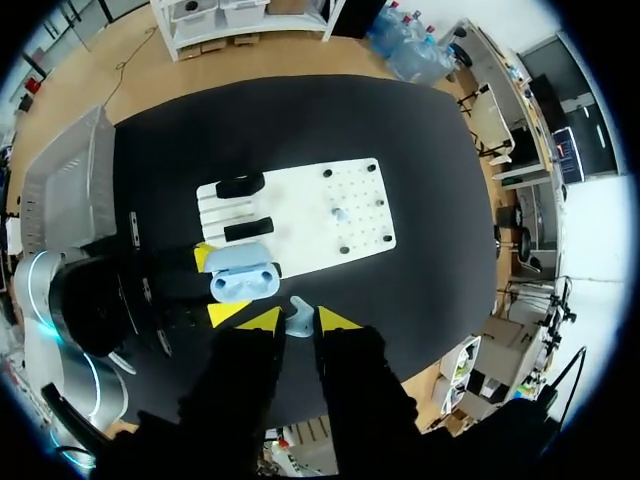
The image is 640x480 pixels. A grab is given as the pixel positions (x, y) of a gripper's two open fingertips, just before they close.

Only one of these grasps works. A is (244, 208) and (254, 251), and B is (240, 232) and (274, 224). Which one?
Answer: A

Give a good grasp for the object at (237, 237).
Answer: [[246, 215], [252, 245]]

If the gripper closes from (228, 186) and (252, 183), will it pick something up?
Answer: No

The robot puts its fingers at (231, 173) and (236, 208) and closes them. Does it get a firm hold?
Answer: Yes

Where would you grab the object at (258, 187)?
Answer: [[239, 173], [243, 206]]

